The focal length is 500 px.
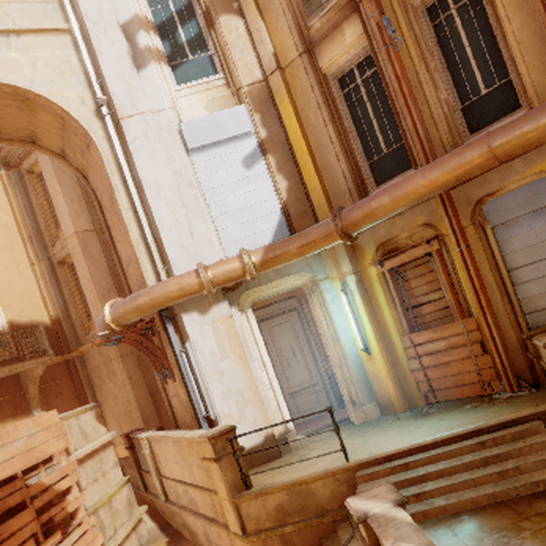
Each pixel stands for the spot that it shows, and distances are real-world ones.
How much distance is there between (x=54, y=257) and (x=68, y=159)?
8474 mm

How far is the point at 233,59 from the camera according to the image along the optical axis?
38.7ft

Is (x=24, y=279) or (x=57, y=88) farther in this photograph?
(x=24, y=279)

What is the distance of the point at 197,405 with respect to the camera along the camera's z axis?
34.6ft

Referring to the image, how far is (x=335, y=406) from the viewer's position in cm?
1325

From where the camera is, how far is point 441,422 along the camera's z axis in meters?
8.56

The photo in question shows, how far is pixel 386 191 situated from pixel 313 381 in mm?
6408

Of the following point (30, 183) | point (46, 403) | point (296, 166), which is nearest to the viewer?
point (296, 166)

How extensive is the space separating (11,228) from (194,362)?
14147 millimetres

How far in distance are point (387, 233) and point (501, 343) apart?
3.10 m

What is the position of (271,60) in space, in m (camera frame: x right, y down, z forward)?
(0.02, -4.61, 11.50)

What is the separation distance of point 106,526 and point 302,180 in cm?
907

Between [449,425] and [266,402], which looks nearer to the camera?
[449,425]

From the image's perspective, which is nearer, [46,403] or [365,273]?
[365,273]

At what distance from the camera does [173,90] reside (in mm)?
11852

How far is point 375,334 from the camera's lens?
10.5 metres

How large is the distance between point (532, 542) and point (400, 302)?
5.62 metres

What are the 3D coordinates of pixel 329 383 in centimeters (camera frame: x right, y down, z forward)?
(157, 301, 1333)

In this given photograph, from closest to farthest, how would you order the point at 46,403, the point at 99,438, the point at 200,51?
1. the point at 200,51
2. the point at 99,438
3. the point at 46,403

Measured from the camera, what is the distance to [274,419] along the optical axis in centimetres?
1064

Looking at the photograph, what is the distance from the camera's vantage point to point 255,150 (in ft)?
37.7

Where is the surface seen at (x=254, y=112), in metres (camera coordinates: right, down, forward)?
(-0.36, -3.52, 11.62)

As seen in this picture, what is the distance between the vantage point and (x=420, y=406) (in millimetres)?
10213
